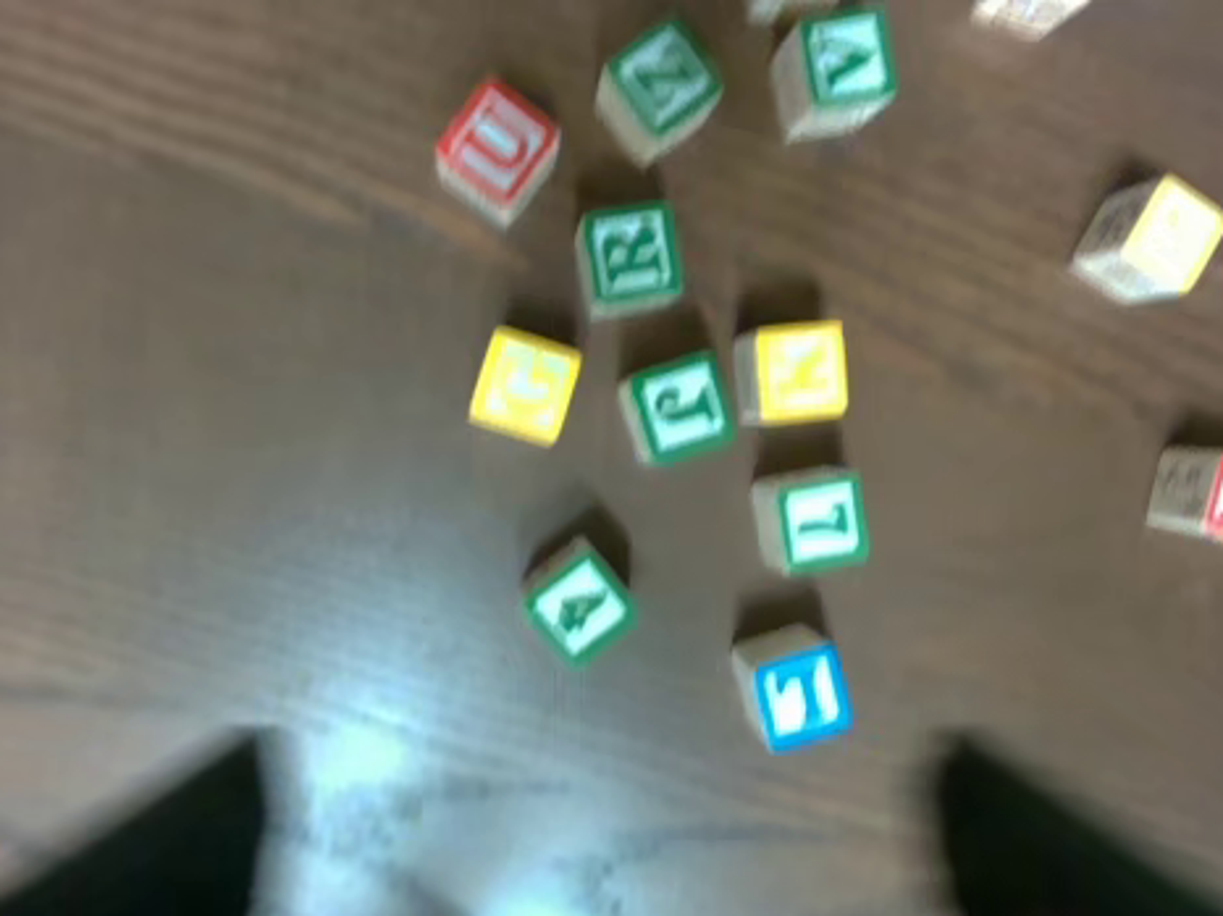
Query: How far apart, point to point, are the yellow block @ (796, 350) and the cube @ (1158, 224) (inches)?
Result: 5.5
Query: I'm curious how wide the cube @ (1158, 224) is. Report lengths in inches.
Result: 1.6
Query: Does the yellow block @ (796, 350) measure less than 2 inches from side to side? (yes/no)
Result: yes
Query: Estimate the camera's range to the cube @ (1158, 224). Report lengths in inches.
Result: 11.7
